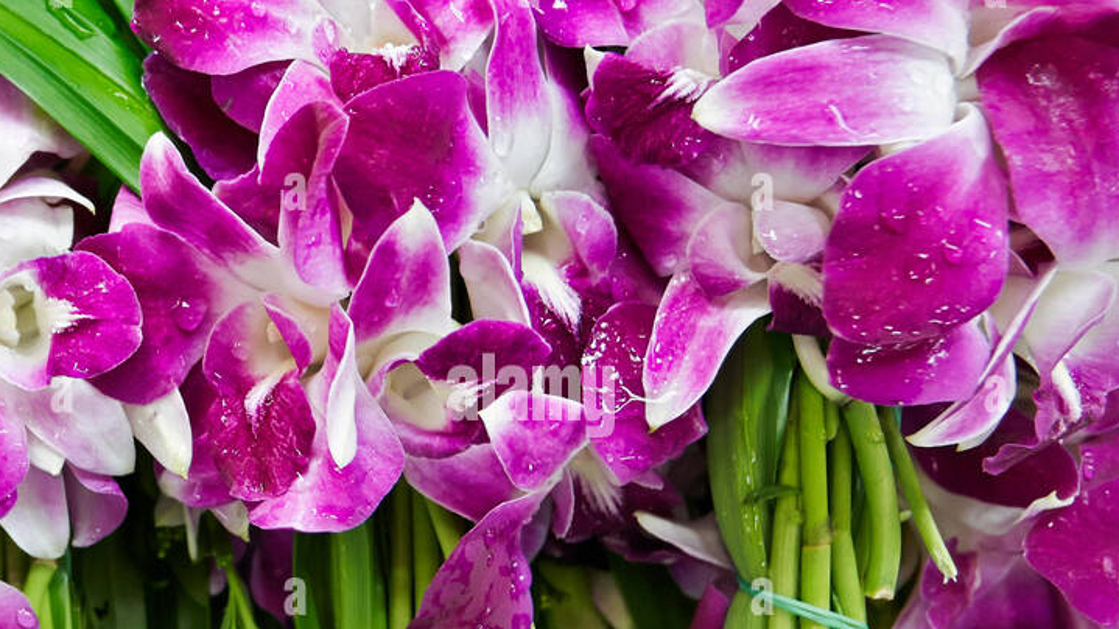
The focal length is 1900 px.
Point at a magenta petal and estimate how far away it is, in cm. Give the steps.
Pixel: (836, 95)
Opposite edges: (694, 108), (954, 86)
Apparent size = √((954 - 694)² + (108 - 86)²) = 261 px
Actual size ≈ 3.0 cm
Depth = focal length · actual size / apparent size = 1900 · 3.0 / 261 = 21.8 cm
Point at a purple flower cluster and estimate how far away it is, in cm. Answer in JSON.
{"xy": [382, 168], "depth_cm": 22.2}
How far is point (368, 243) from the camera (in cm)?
22.7
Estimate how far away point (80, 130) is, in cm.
23.7
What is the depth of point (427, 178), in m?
0.222
